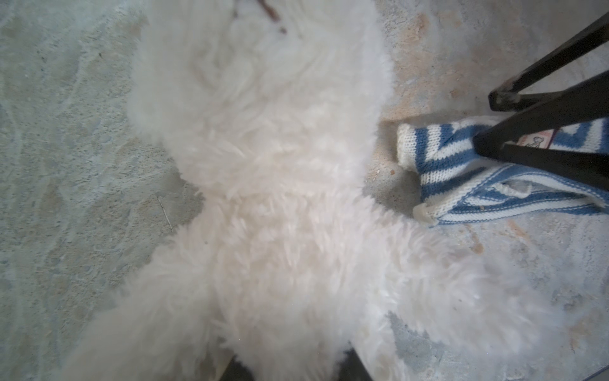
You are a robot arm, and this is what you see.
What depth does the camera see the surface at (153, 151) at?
The surface at (153, 151) is at a depth of 14.7 centimeters.
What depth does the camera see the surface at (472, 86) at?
The surface at (472, 86) is at a depth of 18.6 centimeters.
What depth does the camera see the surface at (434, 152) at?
The surface at (434, 152) is at a depth of 14.6 centimeters.
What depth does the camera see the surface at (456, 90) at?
The surface at (456, 90) is at a depth of 18.3 centimeters.
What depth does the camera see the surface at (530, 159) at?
The surface at (530, 159) is at a depth of 12.9 centimeters.
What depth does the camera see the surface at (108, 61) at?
The surface at (108, 61) is at a depth of 14.6 centimeters.
